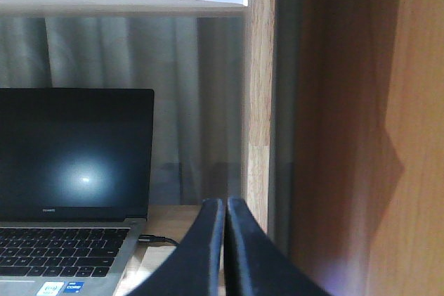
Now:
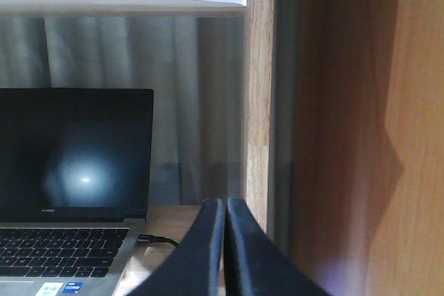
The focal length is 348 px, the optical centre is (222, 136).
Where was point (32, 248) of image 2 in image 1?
[33, 248]
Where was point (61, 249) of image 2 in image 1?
[62, 248]
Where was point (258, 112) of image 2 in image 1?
[259, 112]
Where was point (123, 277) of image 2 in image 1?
[124, 277]
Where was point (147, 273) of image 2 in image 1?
[148, 272]
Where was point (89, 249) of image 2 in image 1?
[90, 248]
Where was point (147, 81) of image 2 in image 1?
[148, 81]
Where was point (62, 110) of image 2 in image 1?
[62, 109]
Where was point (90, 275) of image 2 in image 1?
[91, 274]
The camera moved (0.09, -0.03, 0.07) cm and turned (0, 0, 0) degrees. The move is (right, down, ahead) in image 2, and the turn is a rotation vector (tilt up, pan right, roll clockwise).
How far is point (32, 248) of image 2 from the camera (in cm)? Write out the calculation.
Match in image 1: (33, 248)
Lens distortion: small
Corrected for the turn = (33, 248) rotated by (0, 0, 0) degrees = (33, 248)
Parallax in x = 33 − 32 = 1 px, too small to triangulate
Depth ≈ 47.2 cm
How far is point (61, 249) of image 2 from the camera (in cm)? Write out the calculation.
Match in image 1: (62, 248)
Lens distortion: small
Corrected for the turn = (62, 248) rotated by (0, 0, 0) degrees = (62, 248)
Parallax in x = 62 − 61 = 1 px, too small to triangulate
Depth ≈ 46.7 cm
